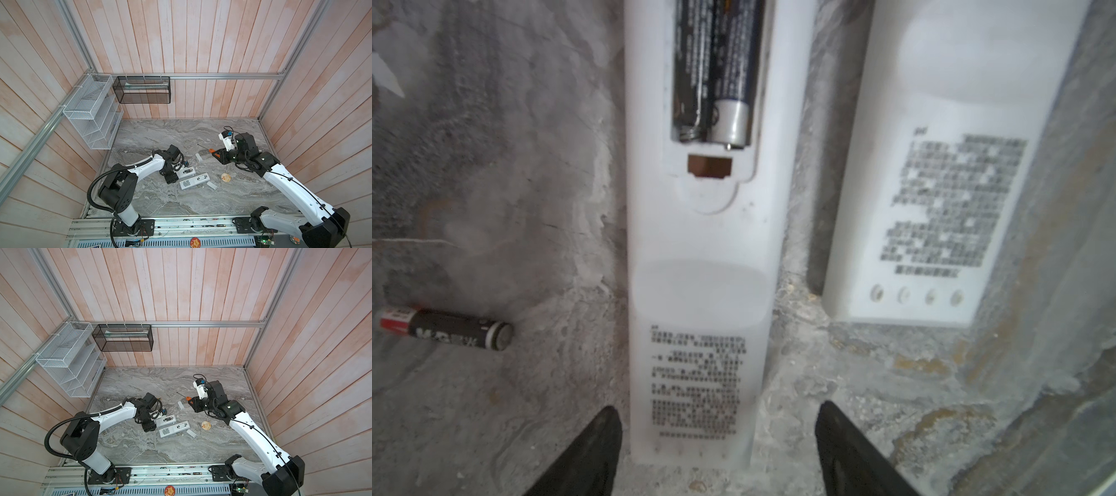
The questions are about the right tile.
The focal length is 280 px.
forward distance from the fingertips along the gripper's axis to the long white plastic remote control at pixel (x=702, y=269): 1.4cm
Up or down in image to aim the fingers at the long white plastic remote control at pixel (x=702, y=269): up
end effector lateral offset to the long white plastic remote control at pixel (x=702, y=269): left by 0.4cm
